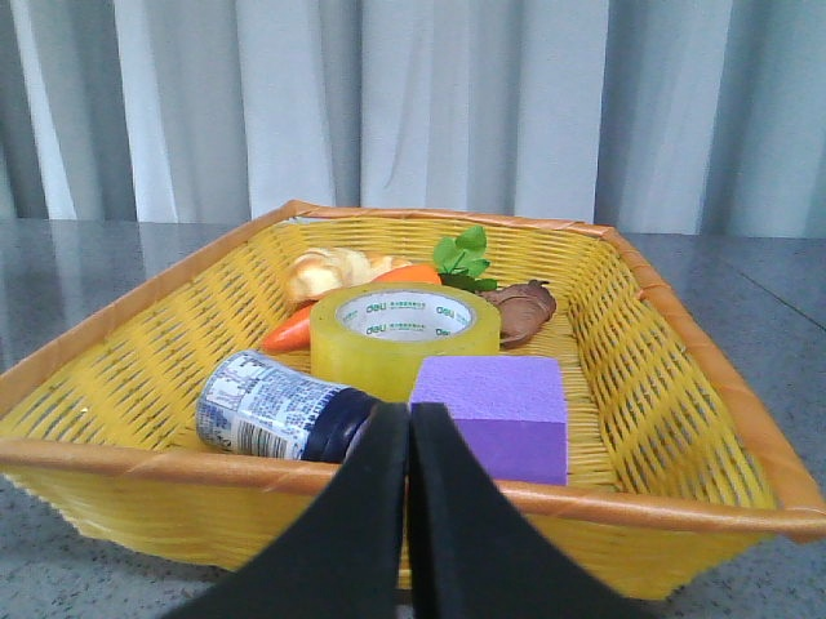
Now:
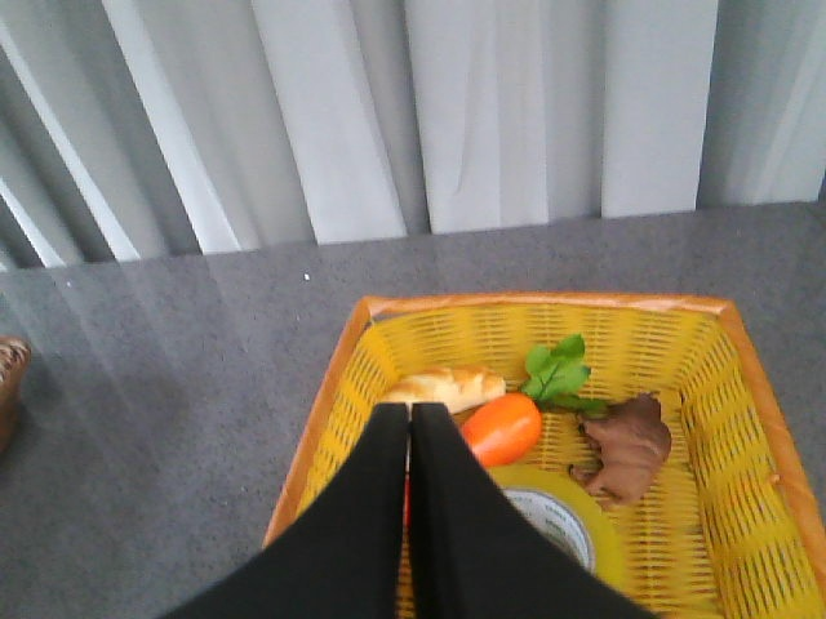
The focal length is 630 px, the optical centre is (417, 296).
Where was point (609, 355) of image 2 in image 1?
[509, 267]
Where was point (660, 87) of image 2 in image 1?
[564, 107]
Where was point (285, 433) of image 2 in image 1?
hidden
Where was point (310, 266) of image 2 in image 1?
hidden
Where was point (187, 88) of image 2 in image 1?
[166, 57]
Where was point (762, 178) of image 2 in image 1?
[646, 207]
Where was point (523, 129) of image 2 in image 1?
[452, 130]
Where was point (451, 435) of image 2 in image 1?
on the gripper
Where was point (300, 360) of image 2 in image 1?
hidden
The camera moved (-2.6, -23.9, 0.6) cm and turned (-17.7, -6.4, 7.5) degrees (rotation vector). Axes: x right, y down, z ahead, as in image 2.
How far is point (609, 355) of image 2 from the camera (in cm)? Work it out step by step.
Same point in image 1: (509, 267)
Lens distortion: small
Corrected for the turn = (509, 267) rotated by (17.7, 6.4, -7.5) degrees = (573, 41)
Shift in y = 41 - 355 = -314 px
Pixels from centre = 41 - 296 = -255 px
Depth = (focal length × move down - pixels from centre × move ahead) / shift = (630 × (-23.9) - (-255) × 0.6) / (-314) = (-15057 - (-153)) / (-314) = -14904 / (-314) = 47.5 cm
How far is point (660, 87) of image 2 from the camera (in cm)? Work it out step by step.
Same point in image 1: (564, 107)
Lens distortion: small
Corrected for the turn = (564, 107) rotated by (17.7, 6.4, -7.5) degrees = (627, -175)
Shift in y = -175 - 87 = -262 px
Pixels from centre = -175 - 296 = -471 px
Depth = (focal length × move down - pixels from centre × move ahead) / shift = (630 × (-23.9) - (-471) × 0.6) / (-262) = (-15057 - (-282.6)) / (-262) = -14774.4 / (-262) = 56.4 cm
